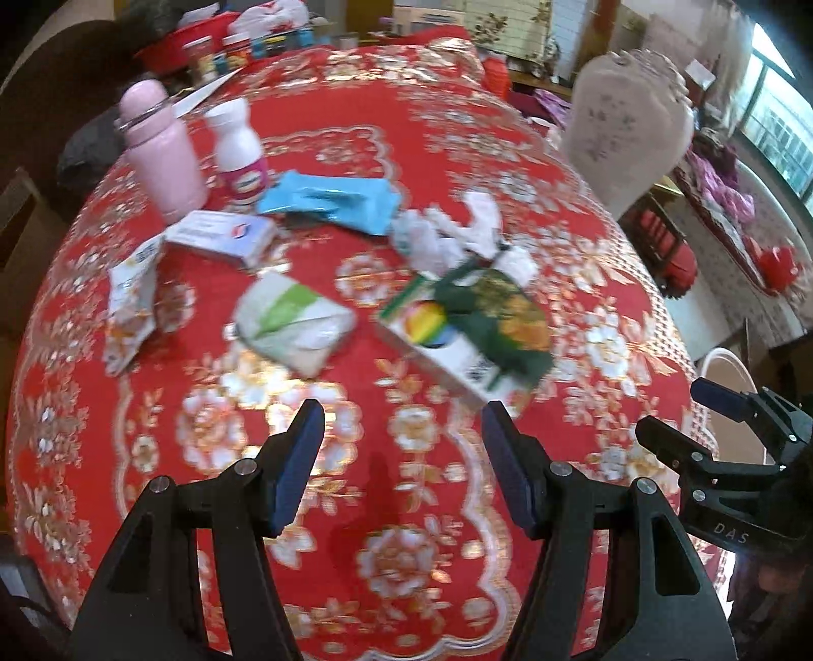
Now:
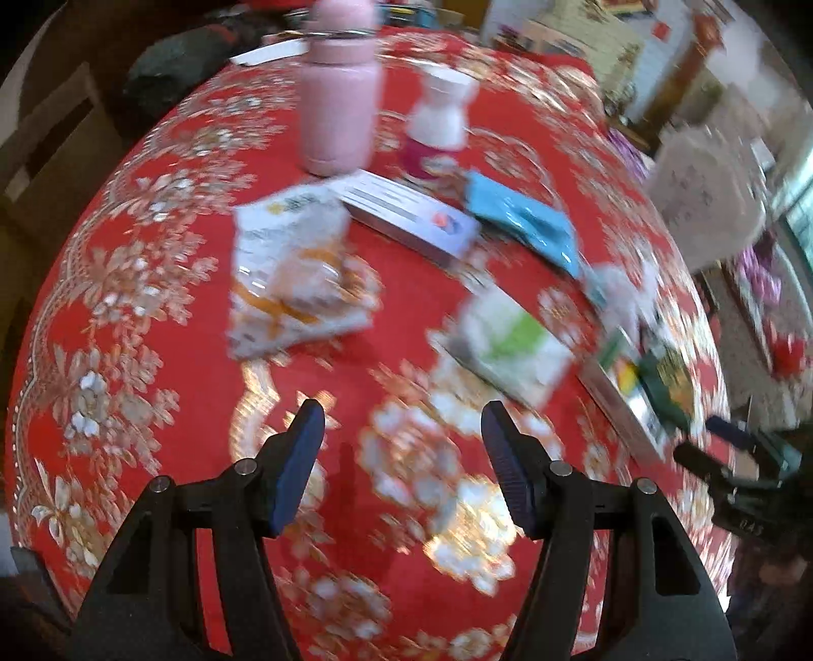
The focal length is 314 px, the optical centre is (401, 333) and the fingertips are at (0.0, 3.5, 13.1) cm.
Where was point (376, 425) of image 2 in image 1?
[185, 408]
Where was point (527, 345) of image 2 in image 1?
[291, 316]
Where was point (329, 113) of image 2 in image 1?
[156, 177]
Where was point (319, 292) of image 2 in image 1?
[128, 315]
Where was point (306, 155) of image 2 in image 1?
[159, 212]
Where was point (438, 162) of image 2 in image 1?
[246, 180]
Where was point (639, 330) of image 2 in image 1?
[466, 267]
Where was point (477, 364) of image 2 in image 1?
[251, 344]
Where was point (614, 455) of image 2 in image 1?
[444, 417]
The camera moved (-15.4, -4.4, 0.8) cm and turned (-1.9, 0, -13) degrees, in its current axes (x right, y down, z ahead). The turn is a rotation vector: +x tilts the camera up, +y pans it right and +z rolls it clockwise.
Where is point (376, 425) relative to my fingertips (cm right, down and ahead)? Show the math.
Match in image 1: (185, 408)
Lens distortion: too large to triangulate
Depth by eye ≈ 18.2 cm
Right of the camera ≈ -1.5 cm
Down from the camera ≈ 5.6 cm
From the fingertips = (right, down, depth) − fingertips = (-1.5, 5.6, 18.2) − (0.0, 3.5, 13.1) = (-1.5, 2.1, 5.1) cm
Between the fingers? no
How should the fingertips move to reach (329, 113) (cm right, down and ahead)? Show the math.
Match in image 1: (156, 177)
Lens distortion: too large to triangulate
Depth by eye ≈ 20.2 cm
Right of the camera ≈ -5.8 cm
Down from the camera ≈ -17.6 cm
From the fingertips = (right, down, depth) − fingertips = (-5.8, -17.6, 20.2) − (0.0, 3.5, 13.1) = (-5.8, -21.1, 7.1) cm
Between the fingers? no
